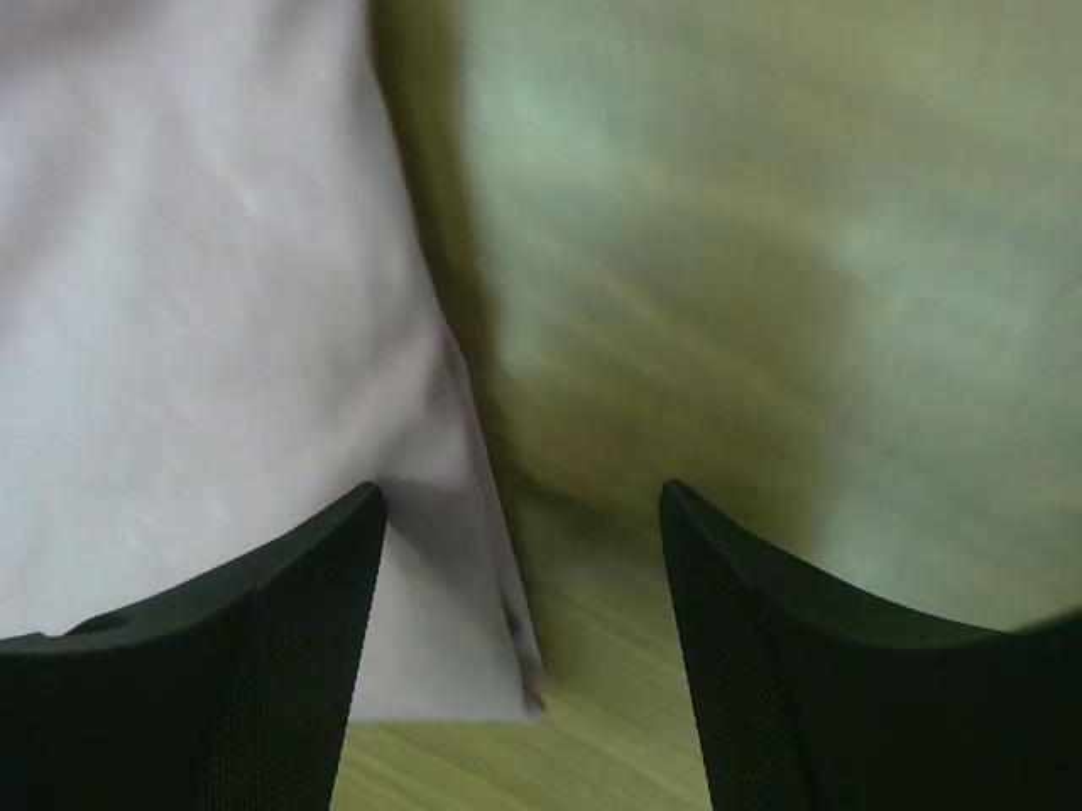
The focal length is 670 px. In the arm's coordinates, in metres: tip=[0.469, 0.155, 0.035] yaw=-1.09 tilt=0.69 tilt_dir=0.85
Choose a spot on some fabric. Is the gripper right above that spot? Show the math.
Fabric: at (227, 347)
Where the gripper would land: (537, 476)
Gap right in the image ≈ -0.086 m
Gap up in the image ≈ 0.029 m
Image right, in the arm's axes = (cos(yaw), sin(yaw)) = (cos(-1.09), sin(-1.09)) = (0.462, -0.887)
Image up, in the arm's axes = (-sin(yaw), cos(yaw)) = (0.887, 0.462)
Move = gap right × image right + gap up × image up = -0.086 × (0.462, -0.887) + 0.029 × (0.887, 0.462) = (-0.014, 0.090) m
Target = tip + move = (0.469, 0.155) + (-0.014, 0.090) = (0.455, 0.245) m
Length of the move = √((-0.014)² + 0.090²) = 0.091 m
Lined up (within 0.02 m)? 0.091 ≥ 0.02, so no
